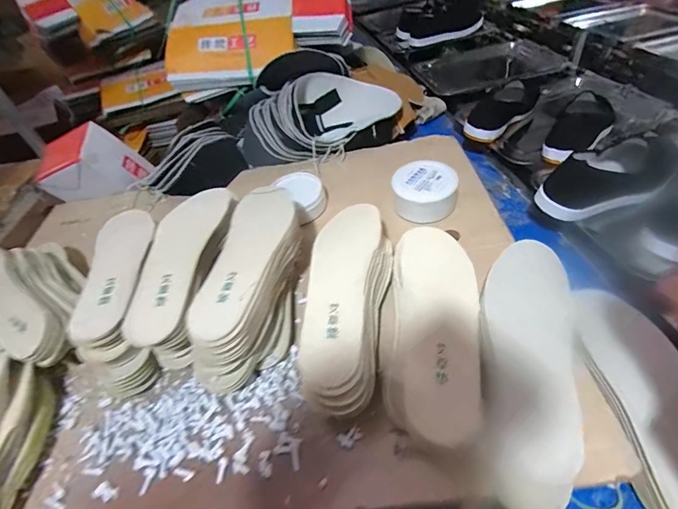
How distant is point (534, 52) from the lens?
99.1cm

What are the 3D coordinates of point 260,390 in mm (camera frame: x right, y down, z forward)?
(-95, 163, 411)

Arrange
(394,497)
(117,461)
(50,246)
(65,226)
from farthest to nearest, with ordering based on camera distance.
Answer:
(65,226), (50,246), (117,461), (394,497)

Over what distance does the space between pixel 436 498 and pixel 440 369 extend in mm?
121

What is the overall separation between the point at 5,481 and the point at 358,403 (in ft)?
1.261

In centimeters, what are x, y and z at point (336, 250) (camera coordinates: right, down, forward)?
(-0.4, -0.5, 45.2)

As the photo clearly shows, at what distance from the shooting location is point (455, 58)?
1.202 m

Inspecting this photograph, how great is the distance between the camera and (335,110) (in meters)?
0.763

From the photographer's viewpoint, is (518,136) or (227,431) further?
(518,136)

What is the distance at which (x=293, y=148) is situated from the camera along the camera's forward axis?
68.4cm

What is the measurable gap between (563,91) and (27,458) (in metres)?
1.192

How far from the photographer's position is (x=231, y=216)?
0.474m

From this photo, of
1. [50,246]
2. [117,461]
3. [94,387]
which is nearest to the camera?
[117,461]

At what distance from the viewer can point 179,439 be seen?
0.392 metres

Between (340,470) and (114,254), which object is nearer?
(340,470)

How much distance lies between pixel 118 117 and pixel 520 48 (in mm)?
1309

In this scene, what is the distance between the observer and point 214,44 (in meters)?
0.768

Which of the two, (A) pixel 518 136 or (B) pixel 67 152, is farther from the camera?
(A) pixel 518 136

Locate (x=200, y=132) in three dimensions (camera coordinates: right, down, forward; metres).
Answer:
(-0.286, -0.254, 0.711)

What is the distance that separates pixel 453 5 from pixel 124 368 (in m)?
1.932

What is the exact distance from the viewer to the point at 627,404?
1.183 ft

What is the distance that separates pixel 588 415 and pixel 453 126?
2.296 feet

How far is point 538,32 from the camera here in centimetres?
117.7
